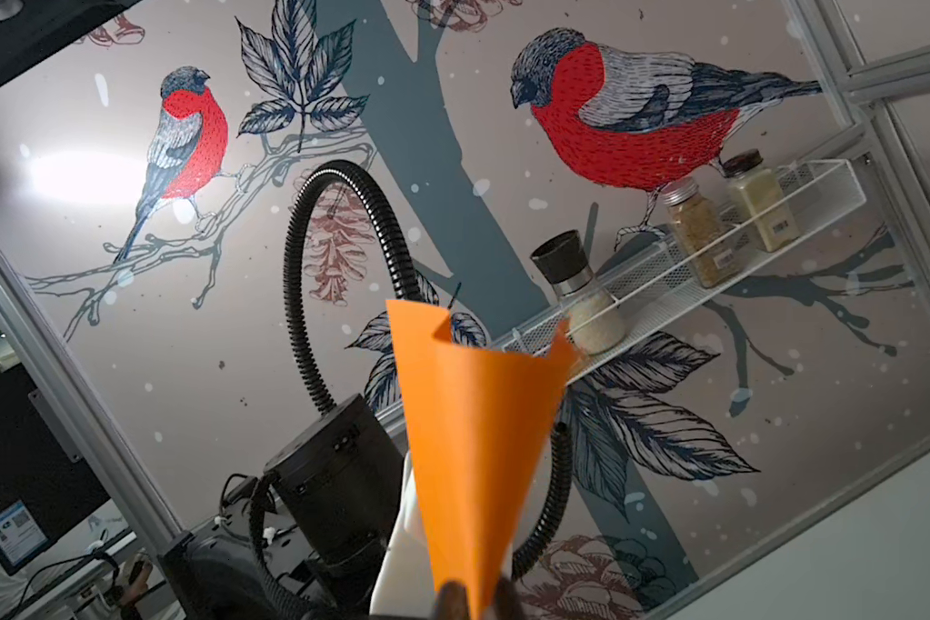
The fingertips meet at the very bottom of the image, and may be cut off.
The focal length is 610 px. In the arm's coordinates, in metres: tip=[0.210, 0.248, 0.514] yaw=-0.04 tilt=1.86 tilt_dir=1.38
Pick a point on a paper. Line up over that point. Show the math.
Paper: at (475, 456)
Spot straight below the gripper: (470, 606)
Gap right in the picture ≈ 0.012 m
Gap up in the picture ≈ -0.007 m, ignoring height (the point only appears above the landing spot because of the viewpoint)
Picture right, in the arm's axes = (cos(yaw), sin(yaw)) = (cos(-0.04), sin(-0.04)) = (0.999, -0.040)
Picture up, in the arm's axes = (-sin(yaw), cos(yaw)) = (0.040, 0.999)
Move = gap right × picture right + gap up × picture up = 0.012 × (0.999, -0.040) + (-0.007) × (0.040, 0.999) = (0.012, -0.007) m
New position = tip + move = (0.210, 0.248) + (0.012, -0.007) = (0.222, 0.241) m
Length of the move = √(0.012² + (-0.007)²) = 0.014 m
Lined up before moving (within 0.02 m)? 0.014 < 0.02, so yes
